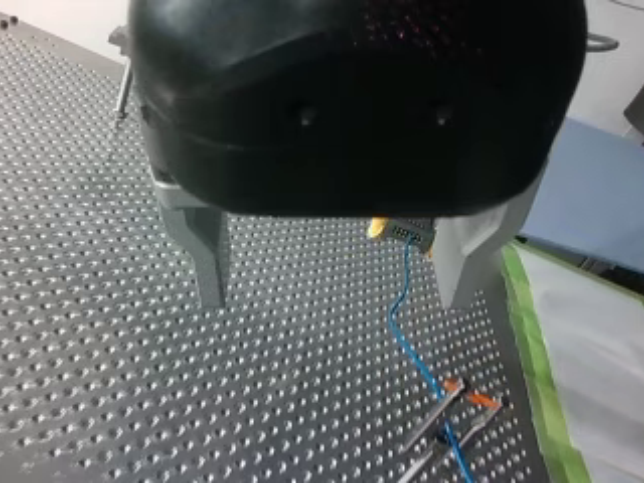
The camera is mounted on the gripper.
(1) Can you tell how far the surface at x=576, y=125 is from the camera? Measure in cm. Round it.
Solution: about 140 cm
(2) Is the surface at x=53, y=337 farther from the camera than the surface at x=582, y=345? Reply YES or NO.
Solution: NO
(3) Between the surface at x=117, y=325 and the surface at x=81, y=264, what's the distance? Measure in cm. Round it.
Solution: about 8 cm
(4) dist the surface at x=554, y=174 to the surface at x=582, y=345? Measure in cm. Round it.
Solution: about 48 cm
